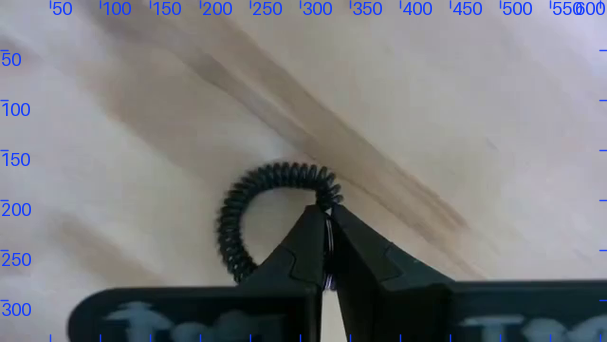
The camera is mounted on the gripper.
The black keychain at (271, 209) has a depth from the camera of 12 cm.
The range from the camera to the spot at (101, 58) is 12 cm.
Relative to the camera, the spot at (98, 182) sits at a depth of 12 cm.
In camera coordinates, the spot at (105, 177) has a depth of 12 cm.
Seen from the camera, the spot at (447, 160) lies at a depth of 11 cm.
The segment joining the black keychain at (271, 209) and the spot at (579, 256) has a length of 12 cm.
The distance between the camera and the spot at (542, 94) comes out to 11 cm.
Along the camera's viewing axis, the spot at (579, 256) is 12 cm out.
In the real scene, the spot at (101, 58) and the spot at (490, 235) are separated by 16 cm, point to point.
